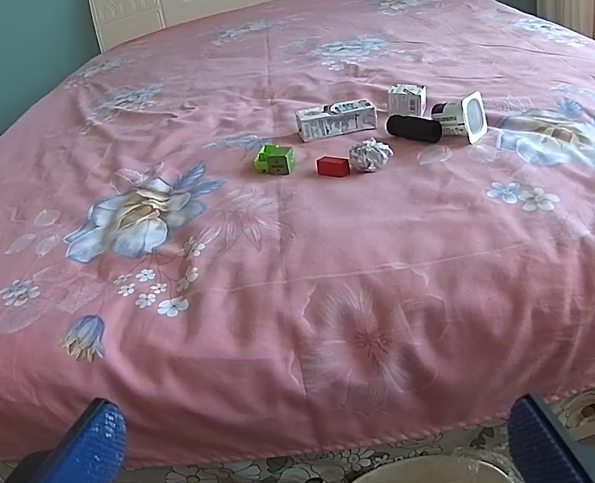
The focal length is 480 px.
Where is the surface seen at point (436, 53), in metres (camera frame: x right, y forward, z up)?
(0.322, 1.030, 0.446)

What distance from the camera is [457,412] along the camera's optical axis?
44.4cm

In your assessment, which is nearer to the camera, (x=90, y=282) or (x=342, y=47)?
(x=90, y=282)

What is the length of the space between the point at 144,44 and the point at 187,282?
72.84 inches

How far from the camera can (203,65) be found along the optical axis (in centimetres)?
134.8

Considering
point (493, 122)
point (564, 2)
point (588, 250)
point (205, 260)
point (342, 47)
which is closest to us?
point (588, 250)

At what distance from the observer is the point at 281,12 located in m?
1.874

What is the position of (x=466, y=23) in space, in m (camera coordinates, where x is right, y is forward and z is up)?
(0.505, 1.285, 0.674)

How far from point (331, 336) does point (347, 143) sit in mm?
357

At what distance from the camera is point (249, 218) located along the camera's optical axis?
0.565 m

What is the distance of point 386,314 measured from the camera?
43.0cm

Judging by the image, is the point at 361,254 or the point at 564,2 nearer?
the point at 361,254

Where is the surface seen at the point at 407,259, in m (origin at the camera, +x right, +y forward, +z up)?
(0.106, 0.456, -0.017)

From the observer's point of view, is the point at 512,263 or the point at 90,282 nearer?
the point at 512,263

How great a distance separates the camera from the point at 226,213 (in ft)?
1.917

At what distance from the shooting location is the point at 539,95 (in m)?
0.730

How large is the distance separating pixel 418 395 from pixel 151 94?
41.77 inches

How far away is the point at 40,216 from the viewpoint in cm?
70.7

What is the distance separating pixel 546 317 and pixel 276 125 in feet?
1.817

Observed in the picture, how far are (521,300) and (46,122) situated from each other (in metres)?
1.340

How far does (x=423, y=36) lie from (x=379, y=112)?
0.572 metres

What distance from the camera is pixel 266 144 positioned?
73.5 centimetres

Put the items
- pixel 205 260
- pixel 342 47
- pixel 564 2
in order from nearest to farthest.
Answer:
pixel 205 260 → pixel 342 47 → pixel 564 2
